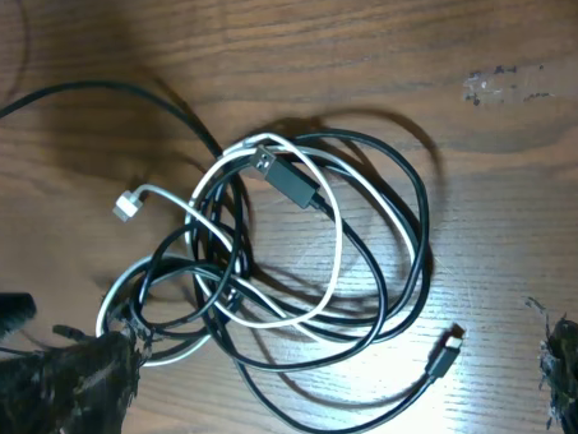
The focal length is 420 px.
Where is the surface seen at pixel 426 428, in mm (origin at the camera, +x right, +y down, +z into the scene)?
(83, 127, 240)

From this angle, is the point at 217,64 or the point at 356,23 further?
the point at 217,64

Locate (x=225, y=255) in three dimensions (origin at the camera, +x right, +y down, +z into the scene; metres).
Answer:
(-0.039, 0.025, 0.266)

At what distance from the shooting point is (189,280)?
0.941ft

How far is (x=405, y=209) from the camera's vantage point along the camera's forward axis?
216mm

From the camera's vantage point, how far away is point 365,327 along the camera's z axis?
0.241m

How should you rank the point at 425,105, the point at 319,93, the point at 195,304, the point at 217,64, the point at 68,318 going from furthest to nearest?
the point at 68,318 > the point at 195,304 > the point at 217,64 > the point at 319,93 > the point at 425,105

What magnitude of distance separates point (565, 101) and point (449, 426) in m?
0.188

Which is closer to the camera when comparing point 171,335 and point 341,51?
point 341,51

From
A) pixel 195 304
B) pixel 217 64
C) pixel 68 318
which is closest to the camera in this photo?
pixel 217 64

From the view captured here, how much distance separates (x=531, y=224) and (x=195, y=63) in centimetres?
20.3

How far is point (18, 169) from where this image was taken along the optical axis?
32.7cm

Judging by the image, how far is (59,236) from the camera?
0.327 meters

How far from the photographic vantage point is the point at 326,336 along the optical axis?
0.812ft

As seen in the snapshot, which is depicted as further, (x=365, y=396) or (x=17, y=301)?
(x=365, y=396)

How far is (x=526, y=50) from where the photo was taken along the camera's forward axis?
17.7 cm

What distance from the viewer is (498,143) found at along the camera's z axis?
19.0 centimetres

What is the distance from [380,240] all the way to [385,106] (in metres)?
0.072

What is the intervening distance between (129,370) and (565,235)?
193 millimetres

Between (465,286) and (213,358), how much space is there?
0.178 metres

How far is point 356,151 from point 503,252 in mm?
92

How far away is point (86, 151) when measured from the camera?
29.6cm

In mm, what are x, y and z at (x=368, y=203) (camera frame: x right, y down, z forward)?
(44, -7, 224)
